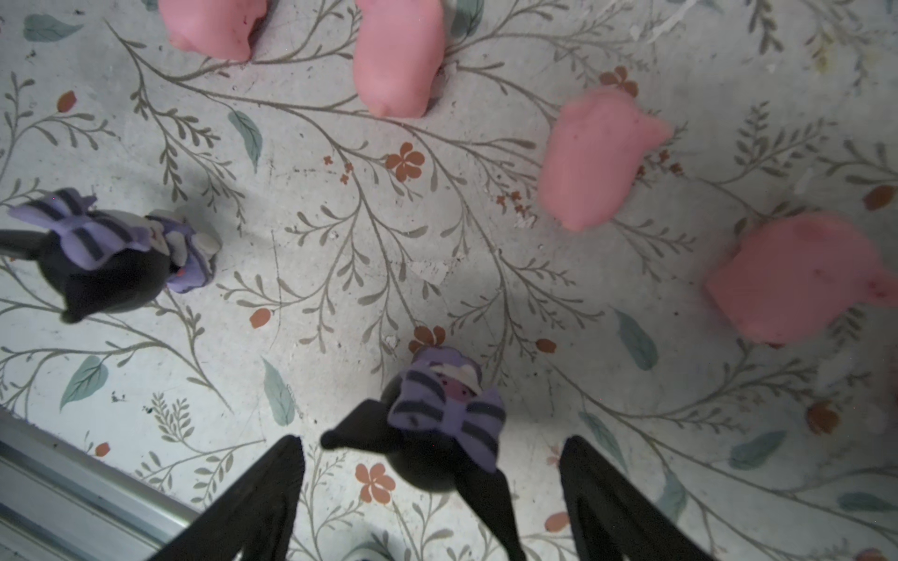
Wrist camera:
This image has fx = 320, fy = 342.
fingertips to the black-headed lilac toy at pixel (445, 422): 21 millimeters
